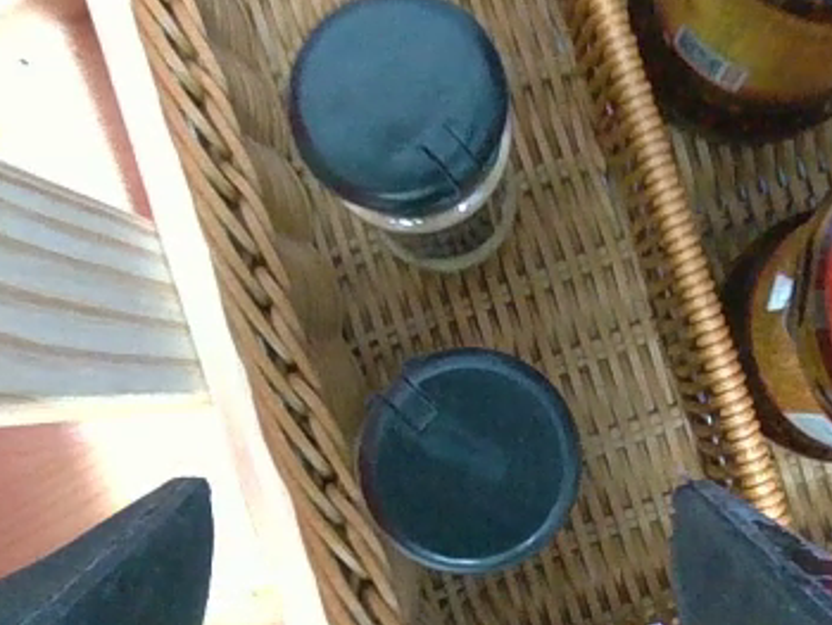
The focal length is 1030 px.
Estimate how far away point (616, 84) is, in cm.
23.7
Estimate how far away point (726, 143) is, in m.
0.278
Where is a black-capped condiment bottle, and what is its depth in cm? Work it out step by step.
Pixel: (395, 81)
Edge pixels: (294, 137), (510, 126)
Size in pixels = √((510 - 294)² + (137 - 126)²) = 216 px
True size ≈ 3.9 cm
Distance from the camera = focal length × true size / size in pixels = 1030 × 3.9 / 216 = 18.6 cm
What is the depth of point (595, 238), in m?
0.290
